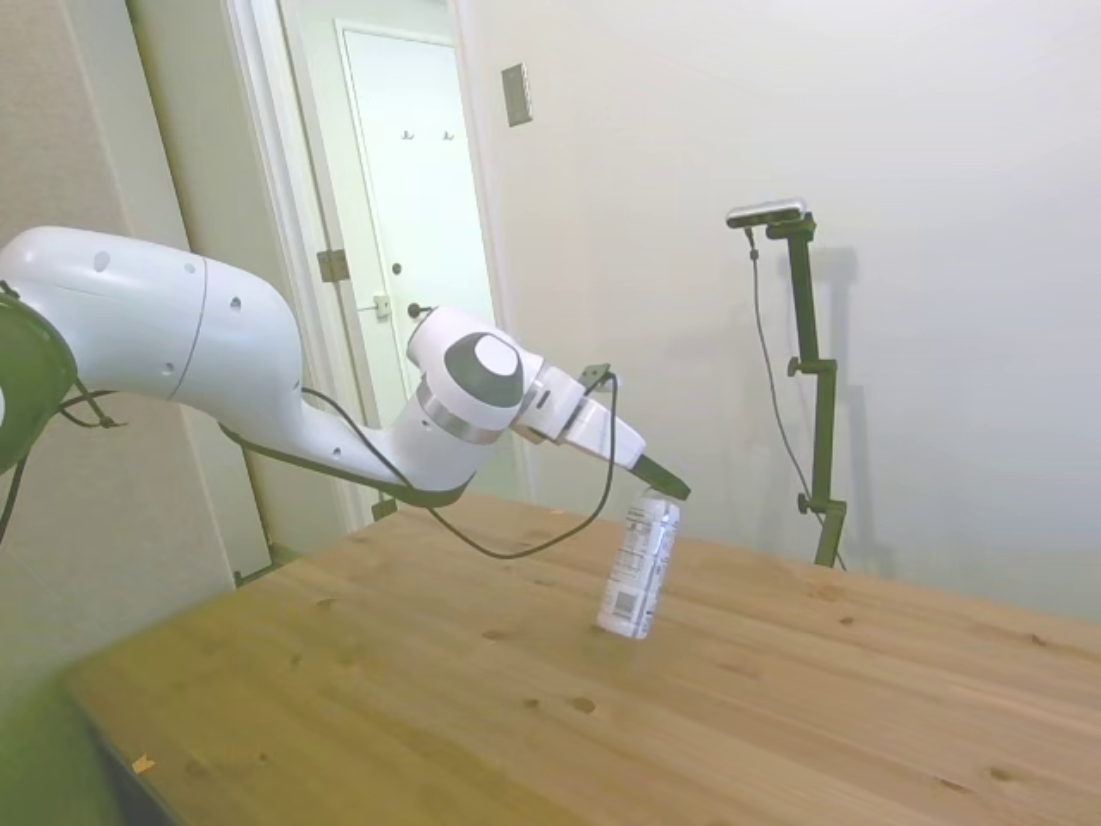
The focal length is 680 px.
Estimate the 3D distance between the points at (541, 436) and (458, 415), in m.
0.124
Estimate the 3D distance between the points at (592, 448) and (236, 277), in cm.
35.3
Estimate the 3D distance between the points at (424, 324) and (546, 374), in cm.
13.8
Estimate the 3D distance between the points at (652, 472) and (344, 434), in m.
0.336
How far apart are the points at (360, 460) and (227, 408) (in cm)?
14.8
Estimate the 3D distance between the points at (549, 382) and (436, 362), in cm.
13.2
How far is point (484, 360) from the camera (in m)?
0.632
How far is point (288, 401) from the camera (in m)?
0.527
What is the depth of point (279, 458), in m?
0.583
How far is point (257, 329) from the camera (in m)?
0.481
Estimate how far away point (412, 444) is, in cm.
65.2
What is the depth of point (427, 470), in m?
0.656
